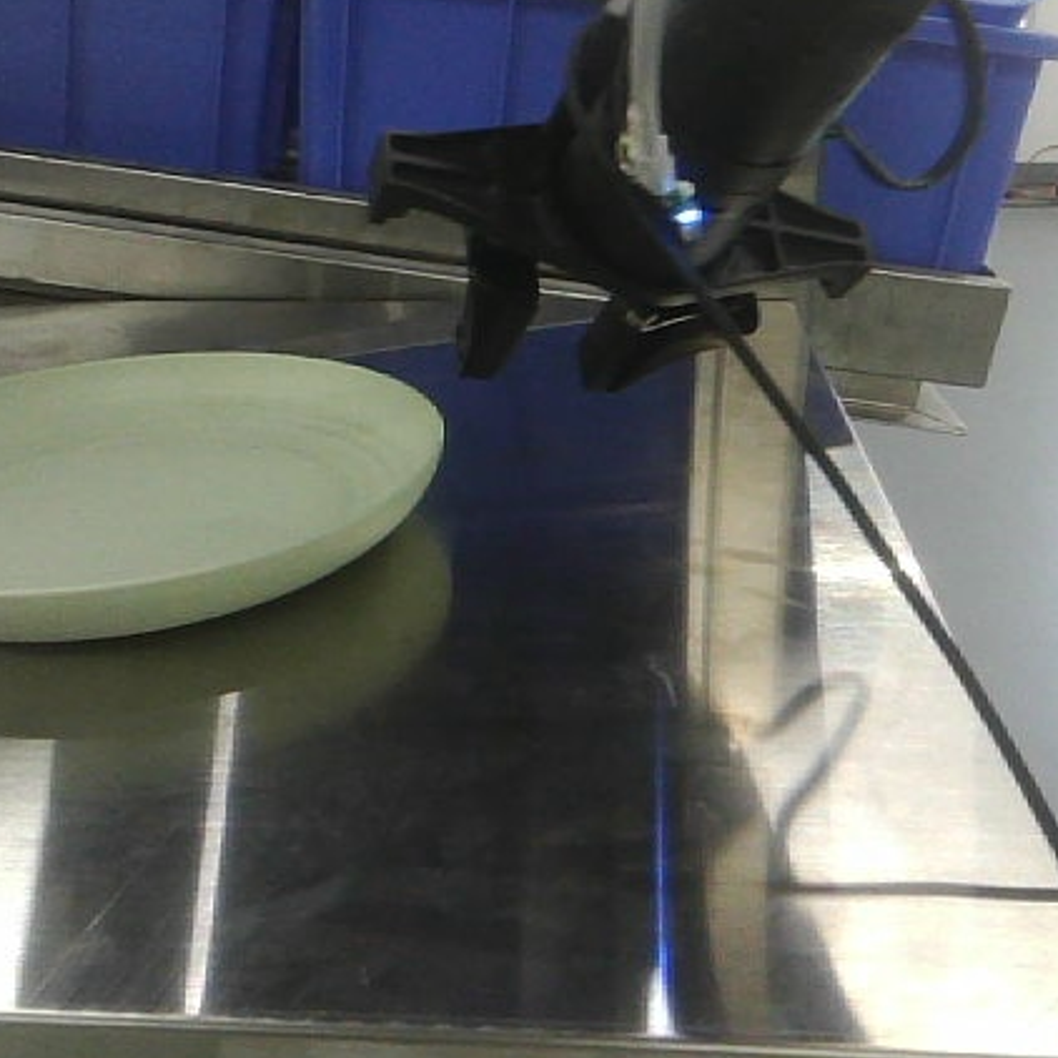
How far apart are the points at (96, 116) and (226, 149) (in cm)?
9.0
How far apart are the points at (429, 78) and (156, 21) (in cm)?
20.2
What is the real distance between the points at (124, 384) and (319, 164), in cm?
32.3
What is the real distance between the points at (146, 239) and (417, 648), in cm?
46.6
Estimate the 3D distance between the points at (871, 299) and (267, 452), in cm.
43.8
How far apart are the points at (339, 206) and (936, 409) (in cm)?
42.3
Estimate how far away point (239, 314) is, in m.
0.764
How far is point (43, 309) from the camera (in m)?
0.843
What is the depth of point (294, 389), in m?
0.533
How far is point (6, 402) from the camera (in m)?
0.513
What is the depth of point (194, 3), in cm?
82.6
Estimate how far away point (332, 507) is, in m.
0.455
